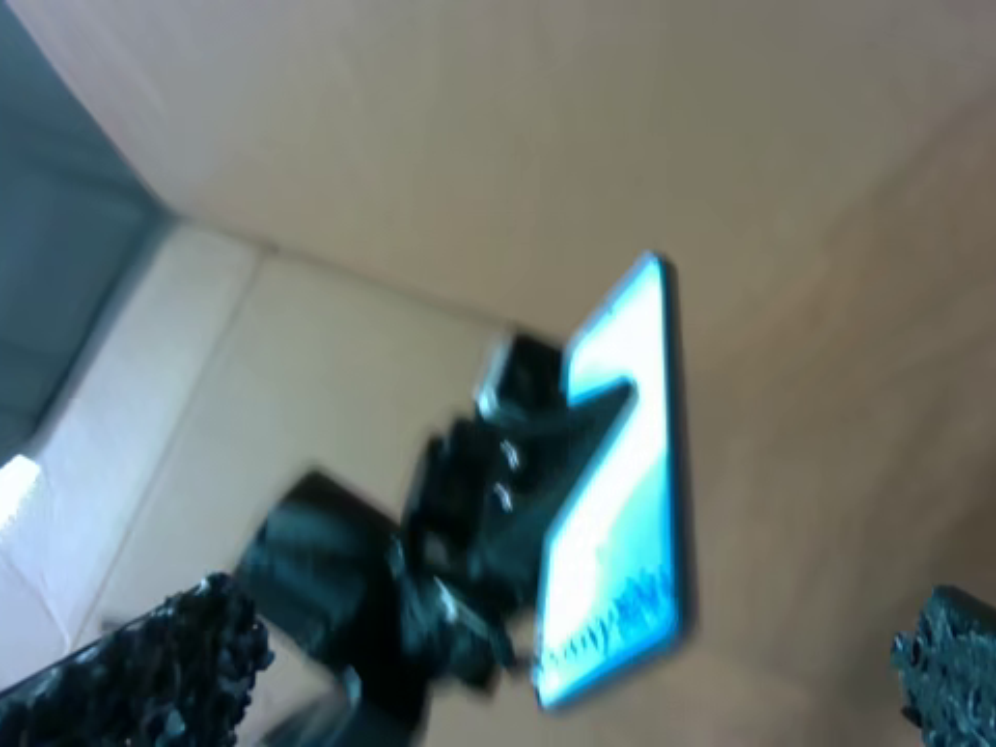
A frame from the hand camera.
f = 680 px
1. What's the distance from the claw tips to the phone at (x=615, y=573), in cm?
9.6 centimetres.
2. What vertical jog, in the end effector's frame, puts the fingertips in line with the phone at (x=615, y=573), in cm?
5.9 centimetres down.
